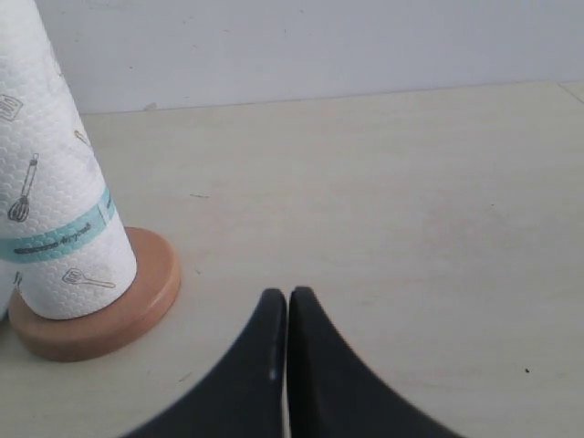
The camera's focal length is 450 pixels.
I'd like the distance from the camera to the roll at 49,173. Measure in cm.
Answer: 25.5
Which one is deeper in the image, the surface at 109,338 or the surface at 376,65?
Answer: surface at 376,65
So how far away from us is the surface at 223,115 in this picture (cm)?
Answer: 64.5
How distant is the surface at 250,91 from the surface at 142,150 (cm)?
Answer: 18.0
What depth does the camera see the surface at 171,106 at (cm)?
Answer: 67.5
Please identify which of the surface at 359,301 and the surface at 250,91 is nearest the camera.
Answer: surface at 359,301
